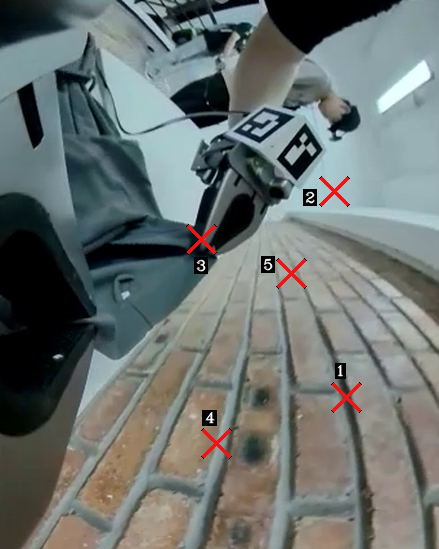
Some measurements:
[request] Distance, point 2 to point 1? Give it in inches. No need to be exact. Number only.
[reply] 140
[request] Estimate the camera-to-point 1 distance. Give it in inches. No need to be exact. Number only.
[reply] 6
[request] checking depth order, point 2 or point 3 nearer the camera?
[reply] point 3
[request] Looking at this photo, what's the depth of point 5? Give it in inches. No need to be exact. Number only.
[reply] 22
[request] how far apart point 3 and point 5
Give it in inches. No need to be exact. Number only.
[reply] 16
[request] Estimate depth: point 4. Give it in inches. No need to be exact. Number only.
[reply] 5
